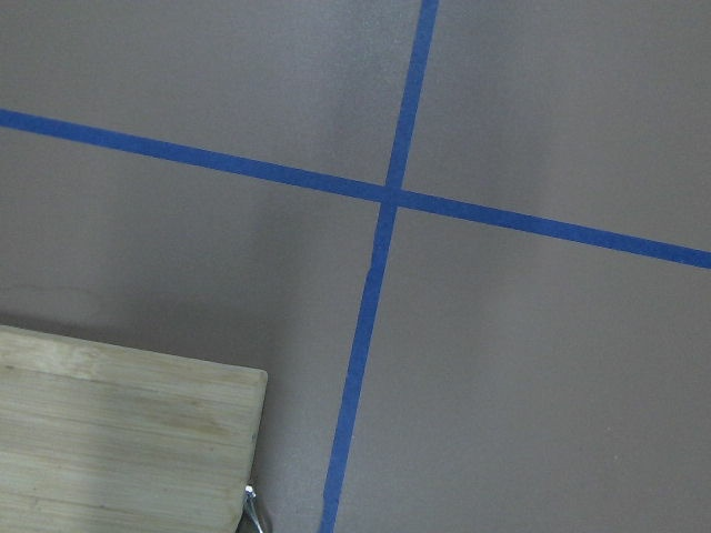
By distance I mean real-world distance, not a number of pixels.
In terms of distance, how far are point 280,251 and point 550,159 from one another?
0.178 metres

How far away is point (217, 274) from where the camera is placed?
12.13 inches

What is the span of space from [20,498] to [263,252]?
190 millimetres

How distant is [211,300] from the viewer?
308 millimetres

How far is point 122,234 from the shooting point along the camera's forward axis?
12.03 inches

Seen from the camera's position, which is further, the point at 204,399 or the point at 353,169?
the point at 353,169

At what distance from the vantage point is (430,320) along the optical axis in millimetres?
315

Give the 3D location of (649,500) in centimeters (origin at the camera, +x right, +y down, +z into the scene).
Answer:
(18.5, 14.8, 32.1)

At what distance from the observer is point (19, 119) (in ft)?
0.996

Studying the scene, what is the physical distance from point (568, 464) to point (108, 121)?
1.151 ft

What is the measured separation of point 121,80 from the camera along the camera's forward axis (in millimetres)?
307

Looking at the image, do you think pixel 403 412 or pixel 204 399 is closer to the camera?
pixel 204 399

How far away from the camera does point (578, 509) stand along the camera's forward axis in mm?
318

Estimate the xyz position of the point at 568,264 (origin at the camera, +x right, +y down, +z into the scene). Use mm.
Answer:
(133, 0, 320)

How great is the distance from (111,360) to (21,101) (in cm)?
16.4

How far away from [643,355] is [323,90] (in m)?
0.260

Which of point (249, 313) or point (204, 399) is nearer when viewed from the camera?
point (204, 399)

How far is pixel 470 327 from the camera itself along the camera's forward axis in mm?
316

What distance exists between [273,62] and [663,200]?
25.9cm

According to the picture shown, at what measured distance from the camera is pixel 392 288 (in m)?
0.314

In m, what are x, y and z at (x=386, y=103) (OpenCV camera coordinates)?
(0.019, -0.099, 0.316)
